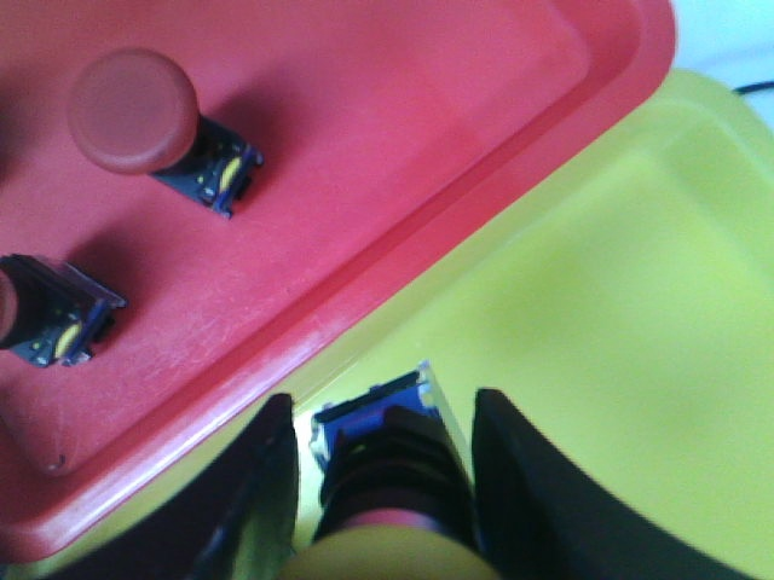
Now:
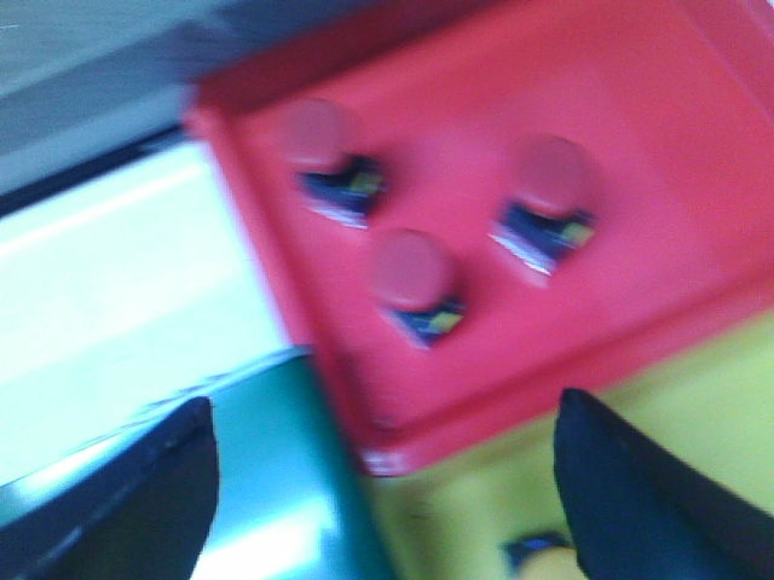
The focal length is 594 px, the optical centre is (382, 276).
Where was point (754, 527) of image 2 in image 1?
on the gripper
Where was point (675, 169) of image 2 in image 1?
[366, 29]
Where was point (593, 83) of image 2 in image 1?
out of view
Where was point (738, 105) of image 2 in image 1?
out of view
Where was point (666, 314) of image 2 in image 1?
[382, 236]
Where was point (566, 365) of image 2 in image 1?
[259, 341]
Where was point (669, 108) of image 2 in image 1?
out of view
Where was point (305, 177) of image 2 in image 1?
out of view
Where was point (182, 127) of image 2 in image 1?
out of view
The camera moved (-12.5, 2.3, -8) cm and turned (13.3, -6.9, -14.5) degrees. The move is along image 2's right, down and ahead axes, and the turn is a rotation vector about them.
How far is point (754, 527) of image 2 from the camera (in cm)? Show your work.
Same point in image 1: it moves with the camera, so can't triangulate
Depth ~ 7.0 cm
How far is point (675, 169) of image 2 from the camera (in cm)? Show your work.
Same point in image 1: (366, 29)
Lens distortion: small
Without the rotation = (366, 29) rotated by (-13.3, 6.9, 14.5) degrees = (478, 189)
Parallax in x = 478 - 675 = -197 px
Pixels from centre = 478 - 382 = 96 px
Depth = (focal length * move right - pixels from centre * move ahead) / parallax = (594 * (-12.5) - 96 * (-8)) / (-197) = (-7425 - (-768)) / (-197) = -6657 / (-197) = 33.8 cm
